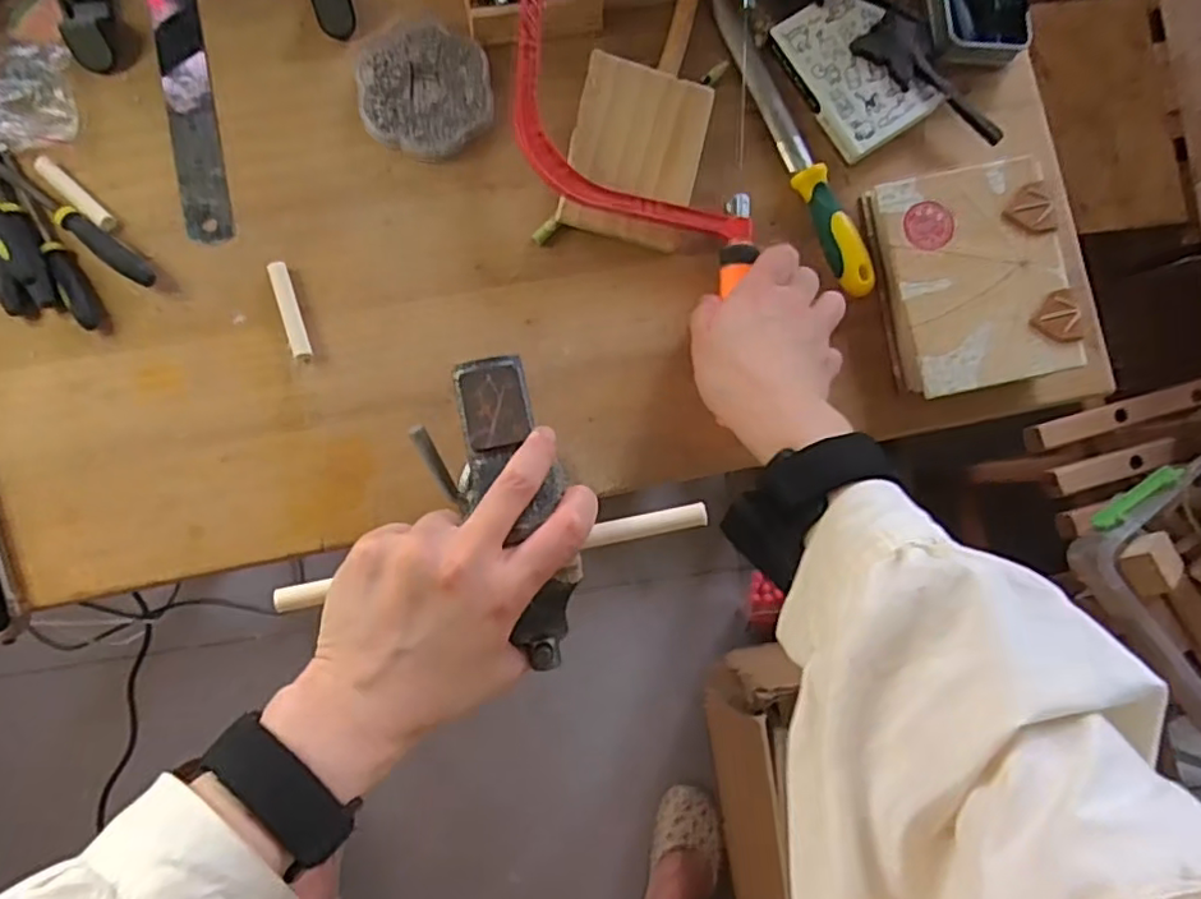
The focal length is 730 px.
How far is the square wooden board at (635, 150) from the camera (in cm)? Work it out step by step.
Edge pixels: (656, 69), (615, 237)
Real size ≈ 10.1 cm
Size in the image = √((656 − 615)² + (237 − 69)²) = 173 px
Depth = focal length × real size ÷ size in the image = 730 × 10.1 ÷ 173 = 42.6 cm
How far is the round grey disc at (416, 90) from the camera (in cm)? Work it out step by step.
Edge pixels: (356, 90), (493, 90)
Real size ≈ 8.1 cm
Size in the image = 493 − 356 = 137 px
Depth = focal length × real size ÷ size in the image = 730 × 8.1 ÷ 137 = 43.2 cm
